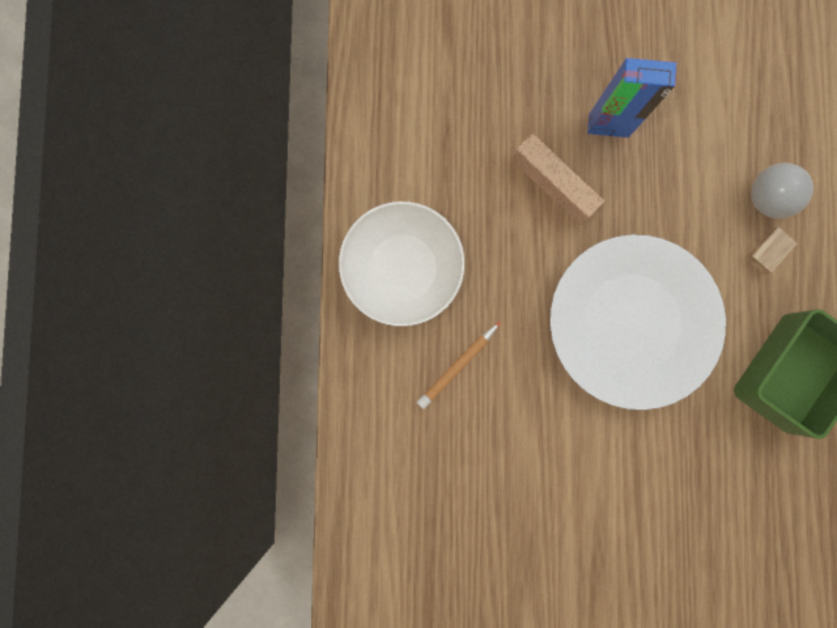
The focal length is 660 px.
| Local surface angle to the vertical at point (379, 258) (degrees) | 90 |
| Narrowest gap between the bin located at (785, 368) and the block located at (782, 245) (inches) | 1.9 |
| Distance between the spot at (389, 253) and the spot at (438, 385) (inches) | 5.9 |
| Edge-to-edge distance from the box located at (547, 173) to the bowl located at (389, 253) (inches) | 4.1 |
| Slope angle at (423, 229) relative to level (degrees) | 43 |
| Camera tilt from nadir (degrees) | 5 |
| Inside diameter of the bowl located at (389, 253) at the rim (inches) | 4.8 |
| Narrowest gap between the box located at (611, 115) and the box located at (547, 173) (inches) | 2.2 |
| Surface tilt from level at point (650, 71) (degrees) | 0 |
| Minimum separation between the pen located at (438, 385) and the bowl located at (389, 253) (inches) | 2.0 |
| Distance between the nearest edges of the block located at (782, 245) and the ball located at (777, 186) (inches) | 0.4 |
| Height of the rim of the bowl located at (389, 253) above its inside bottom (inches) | 1.3 |
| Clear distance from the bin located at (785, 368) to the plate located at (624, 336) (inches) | 1.4 |
